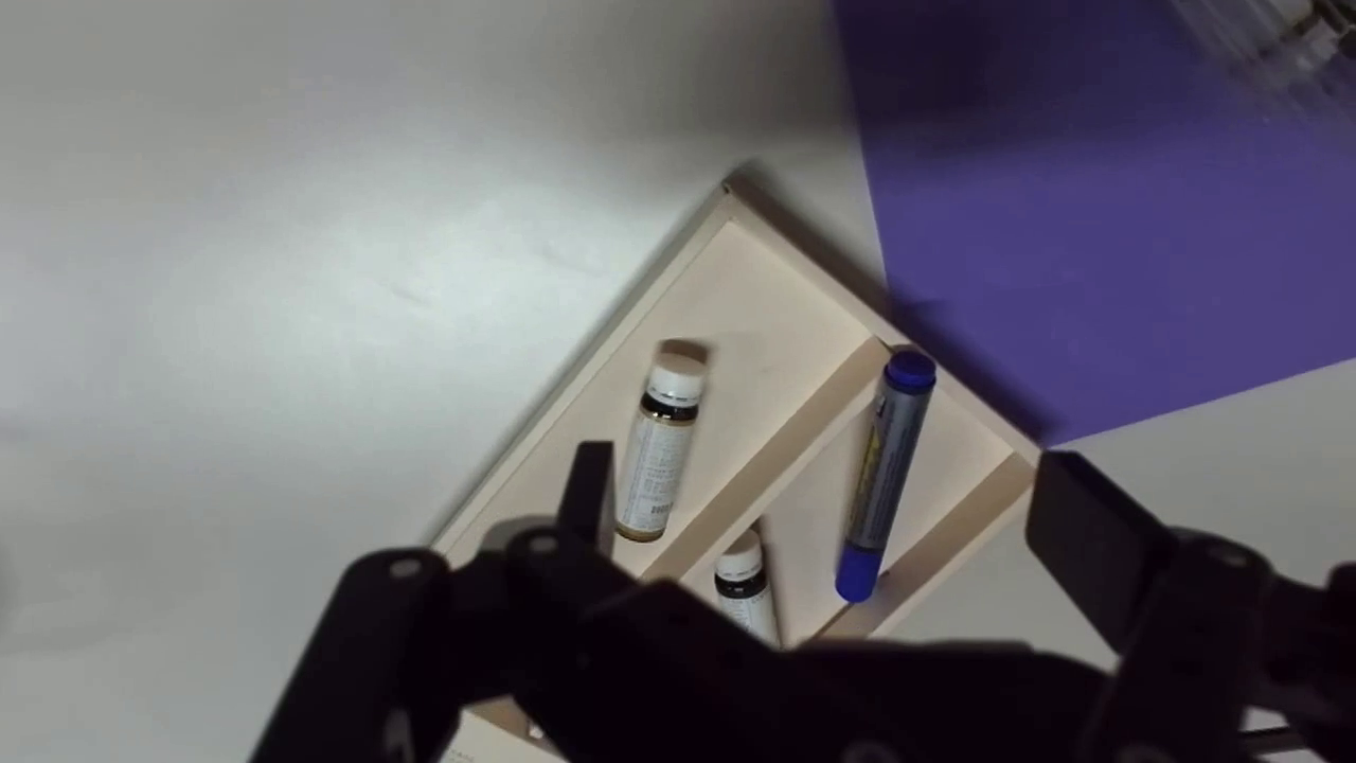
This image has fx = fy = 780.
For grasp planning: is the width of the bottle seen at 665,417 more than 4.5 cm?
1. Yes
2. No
2.
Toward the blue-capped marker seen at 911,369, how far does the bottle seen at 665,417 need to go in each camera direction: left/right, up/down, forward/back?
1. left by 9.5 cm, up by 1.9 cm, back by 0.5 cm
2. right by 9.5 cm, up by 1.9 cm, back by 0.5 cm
2.
